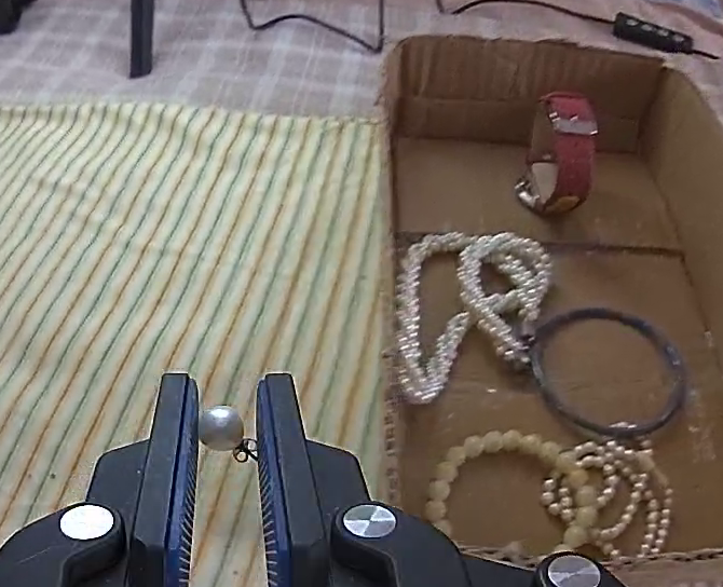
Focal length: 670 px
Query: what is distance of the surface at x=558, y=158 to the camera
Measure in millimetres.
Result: 285 mm.
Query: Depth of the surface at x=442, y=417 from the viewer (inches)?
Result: 10 in.
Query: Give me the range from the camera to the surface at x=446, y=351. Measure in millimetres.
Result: 265 mm.
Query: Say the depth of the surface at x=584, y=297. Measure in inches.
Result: 12 in.
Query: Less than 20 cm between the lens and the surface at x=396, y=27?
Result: Nope.
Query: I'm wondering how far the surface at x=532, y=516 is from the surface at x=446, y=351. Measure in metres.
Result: 0.08 m.
